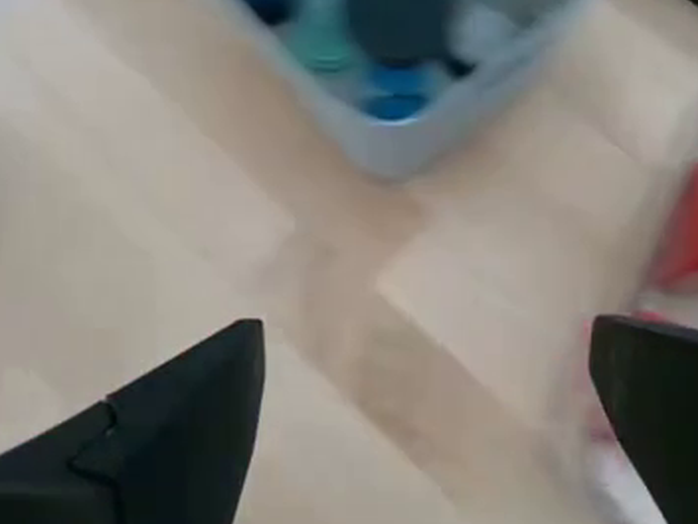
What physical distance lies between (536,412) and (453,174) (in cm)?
12.3

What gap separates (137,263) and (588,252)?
0.224m

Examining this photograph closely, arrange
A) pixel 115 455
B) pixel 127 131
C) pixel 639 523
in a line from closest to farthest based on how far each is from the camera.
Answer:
pixel 115 455 < pixel 639 523 < pixel 127 131

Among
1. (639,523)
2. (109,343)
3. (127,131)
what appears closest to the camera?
(639,523)

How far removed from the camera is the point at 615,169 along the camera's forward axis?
32.4cm

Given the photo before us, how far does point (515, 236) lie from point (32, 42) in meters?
0.287

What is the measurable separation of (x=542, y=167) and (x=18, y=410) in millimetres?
281

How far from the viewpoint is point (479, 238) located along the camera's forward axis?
0.319 meters

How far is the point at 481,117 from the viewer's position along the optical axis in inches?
12.62

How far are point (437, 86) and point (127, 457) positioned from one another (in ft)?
0.775

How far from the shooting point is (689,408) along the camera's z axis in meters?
0.079

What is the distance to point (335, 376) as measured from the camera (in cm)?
30.6

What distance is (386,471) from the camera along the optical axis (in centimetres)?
29.3

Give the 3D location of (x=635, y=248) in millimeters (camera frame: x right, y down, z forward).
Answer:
(142, -7, 313)

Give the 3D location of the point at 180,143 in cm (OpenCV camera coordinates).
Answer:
(-8.8, -6.3, 34.2)

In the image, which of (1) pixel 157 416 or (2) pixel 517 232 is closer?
(1) pixel 157 416

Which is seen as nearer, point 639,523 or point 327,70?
point 639,523

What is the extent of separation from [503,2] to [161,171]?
0.189m

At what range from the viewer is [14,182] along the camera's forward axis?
1.122 feet

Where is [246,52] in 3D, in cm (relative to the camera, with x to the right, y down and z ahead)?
(-5.6, -11.6, 35.4)

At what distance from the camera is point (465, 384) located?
0.301m

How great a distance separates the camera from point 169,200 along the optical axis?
0.334 meters

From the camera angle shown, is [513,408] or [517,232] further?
[517,232]
